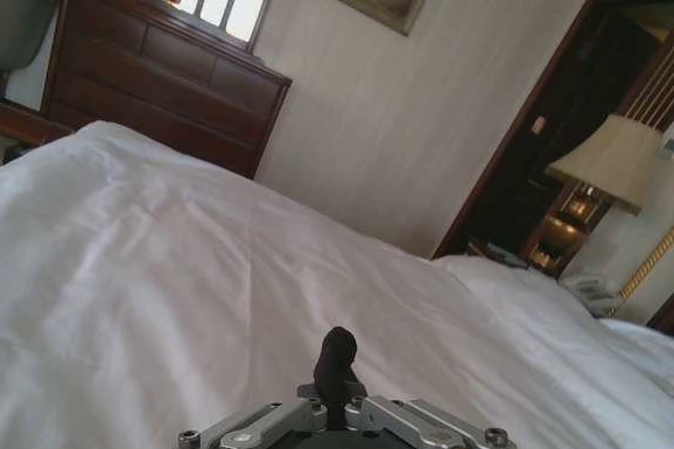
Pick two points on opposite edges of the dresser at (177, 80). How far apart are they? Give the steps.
Real span ≈ 115.2 cm
Endpoints: (54, 46), (279, 109)
Span in the image = sqrt((279 - 54)^2 + (109 - 46)^2) = 234 px
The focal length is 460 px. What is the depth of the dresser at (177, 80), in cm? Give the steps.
Depth = focal length * real span / span in the image = 460 * 115.2 / 234 = 226.5 cm
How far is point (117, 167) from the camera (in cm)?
88.3
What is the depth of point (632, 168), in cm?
187.2
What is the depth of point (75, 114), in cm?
238.7
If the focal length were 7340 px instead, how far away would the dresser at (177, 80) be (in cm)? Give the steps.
Depth = focal length * real span / span in the image = 7340 * 115.2 / 234 = 3613.5 cm
